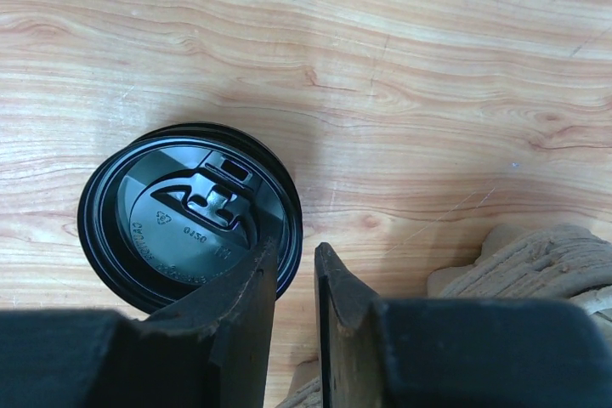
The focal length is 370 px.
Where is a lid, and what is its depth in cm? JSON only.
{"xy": [191, 193], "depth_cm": 15.4}
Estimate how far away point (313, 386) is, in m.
0.187
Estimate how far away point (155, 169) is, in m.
0.150
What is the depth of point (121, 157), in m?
0.143
